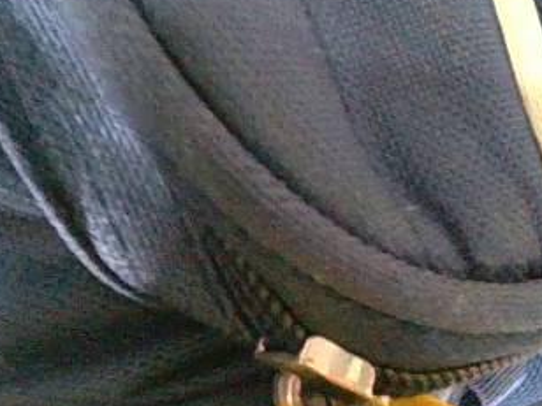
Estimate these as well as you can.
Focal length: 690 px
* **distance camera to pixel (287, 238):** 67 mm
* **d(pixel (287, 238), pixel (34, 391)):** 30 mm
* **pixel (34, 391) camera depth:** 70 mm
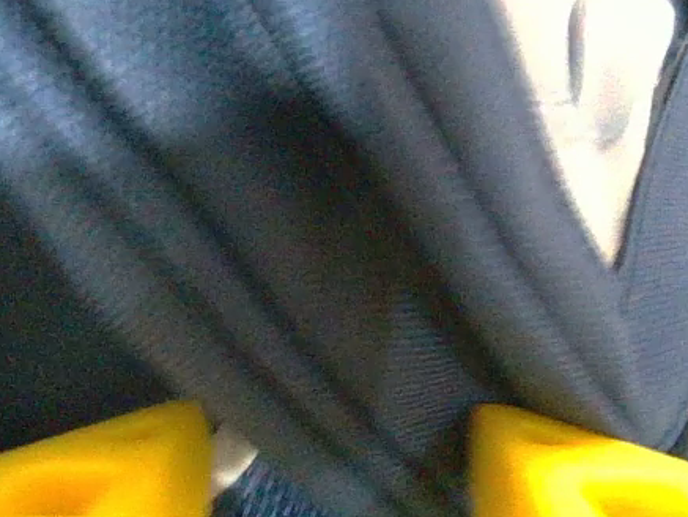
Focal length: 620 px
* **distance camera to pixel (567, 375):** 83 mm
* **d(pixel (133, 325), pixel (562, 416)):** 58 mm
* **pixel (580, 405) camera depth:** 85 mm
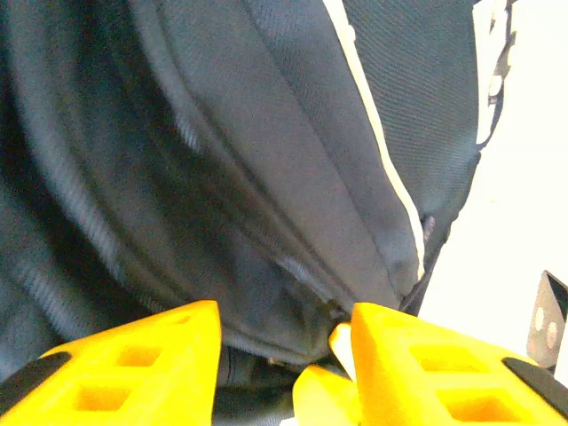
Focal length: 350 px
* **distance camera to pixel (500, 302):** 668 mm
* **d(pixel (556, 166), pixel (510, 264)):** 204 mm
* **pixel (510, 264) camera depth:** 682 mm
